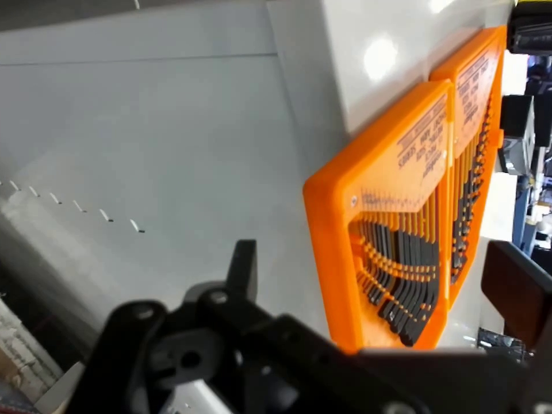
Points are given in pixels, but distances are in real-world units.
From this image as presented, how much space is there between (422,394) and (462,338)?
1.544 feet

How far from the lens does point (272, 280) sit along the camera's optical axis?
31.4 centimetres

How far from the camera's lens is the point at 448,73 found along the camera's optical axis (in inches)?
9.58

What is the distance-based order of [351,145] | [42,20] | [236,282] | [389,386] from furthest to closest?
[42,20], [351,145], [236,282], [389,386]

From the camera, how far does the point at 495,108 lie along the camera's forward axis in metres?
0.347

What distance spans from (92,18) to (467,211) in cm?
29.3

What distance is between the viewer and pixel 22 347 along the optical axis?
1050 mm

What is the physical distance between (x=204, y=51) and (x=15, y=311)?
1113 mm

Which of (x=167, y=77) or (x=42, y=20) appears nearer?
(x=167, y=77)

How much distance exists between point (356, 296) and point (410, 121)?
0.280 feet

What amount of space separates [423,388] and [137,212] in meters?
0.337

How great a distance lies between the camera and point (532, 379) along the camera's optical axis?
2.95 inches

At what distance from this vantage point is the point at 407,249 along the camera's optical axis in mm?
231

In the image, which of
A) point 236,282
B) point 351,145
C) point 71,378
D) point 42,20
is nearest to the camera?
point 236,282

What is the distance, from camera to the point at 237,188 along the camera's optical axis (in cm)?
26.1

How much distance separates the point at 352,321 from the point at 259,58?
12.4 centimetres

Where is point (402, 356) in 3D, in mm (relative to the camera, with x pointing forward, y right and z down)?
(94, 29, 34)

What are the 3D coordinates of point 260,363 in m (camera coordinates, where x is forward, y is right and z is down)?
(0.092, -0.003, 0.034)

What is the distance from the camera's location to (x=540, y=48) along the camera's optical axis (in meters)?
0.397

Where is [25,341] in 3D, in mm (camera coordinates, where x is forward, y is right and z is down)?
(1054, -612, 328)

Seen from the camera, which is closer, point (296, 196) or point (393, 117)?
point (393, 117)

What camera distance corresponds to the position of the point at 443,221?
0.904 ft

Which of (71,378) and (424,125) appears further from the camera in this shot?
(71,378)
